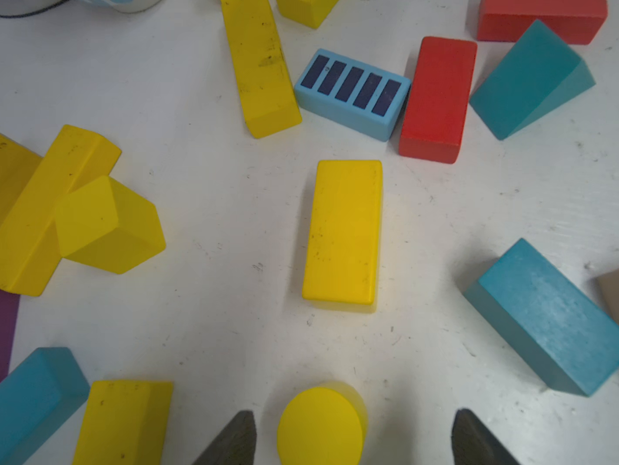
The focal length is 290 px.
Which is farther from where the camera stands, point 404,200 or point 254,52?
point 254,52

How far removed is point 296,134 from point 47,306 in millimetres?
167

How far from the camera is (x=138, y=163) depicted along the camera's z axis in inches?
7.70

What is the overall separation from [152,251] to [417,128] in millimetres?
151

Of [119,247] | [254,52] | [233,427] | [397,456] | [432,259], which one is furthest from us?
[254,52]

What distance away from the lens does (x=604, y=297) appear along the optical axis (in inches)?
4.39

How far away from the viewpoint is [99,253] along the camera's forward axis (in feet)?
0.50

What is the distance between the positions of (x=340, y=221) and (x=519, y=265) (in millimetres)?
71

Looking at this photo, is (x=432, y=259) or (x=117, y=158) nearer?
(x=432, y=259)

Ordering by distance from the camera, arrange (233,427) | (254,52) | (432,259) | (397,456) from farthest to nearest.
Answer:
(254,52) → (432,259) → (397,456) → (233,427)

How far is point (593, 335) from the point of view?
0.300 feet

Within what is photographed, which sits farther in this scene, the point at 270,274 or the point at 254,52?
the point at 254,52

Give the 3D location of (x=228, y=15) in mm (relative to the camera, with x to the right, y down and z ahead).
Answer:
(-49, -128, 198)

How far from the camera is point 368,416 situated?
0.12 metres

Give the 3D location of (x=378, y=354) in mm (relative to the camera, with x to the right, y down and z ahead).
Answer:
(31, 51, 126)

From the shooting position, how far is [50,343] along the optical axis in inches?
6.58

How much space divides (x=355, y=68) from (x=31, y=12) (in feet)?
0.93

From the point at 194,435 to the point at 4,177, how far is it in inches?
7.46

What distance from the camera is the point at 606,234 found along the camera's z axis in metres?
0.12

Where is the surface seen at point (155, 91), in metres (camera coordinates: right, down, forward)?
(-0.102, -0.088, 0.213)

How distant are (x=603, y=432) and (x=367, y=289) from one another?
104 mm

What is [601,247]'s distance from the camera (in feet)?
0.39

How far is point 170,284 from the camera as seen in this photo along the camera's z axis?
0.16m
